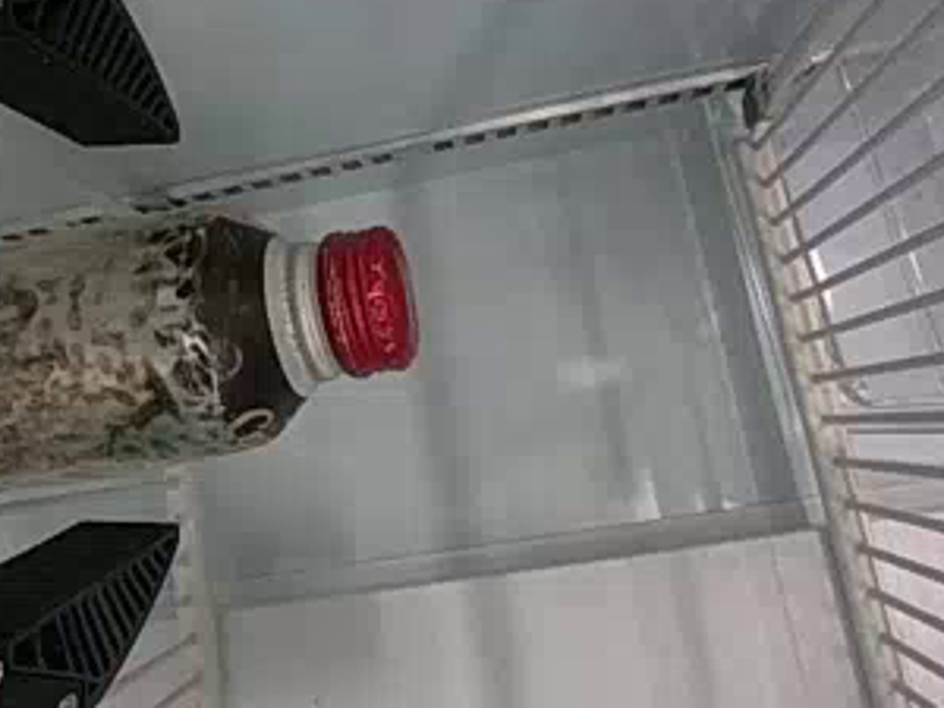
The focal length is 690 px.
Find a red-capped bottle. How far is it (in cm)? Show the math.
Position in the image: (111, 350)
Opposite edges: (120, 227), (160, 463)
Apparent size = sqrt((160 - 120)^2 + (463 - 227)^2) = 239 px
Real size: about 5.8 cm
Distance from the camera = focal length * real size / apparent size = 690 * 5.8 / 239 = 16.7 cm
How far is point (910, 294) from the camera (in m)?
0.207
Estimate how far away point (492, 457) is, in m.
0.315
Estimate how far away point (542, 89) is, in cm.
27.1
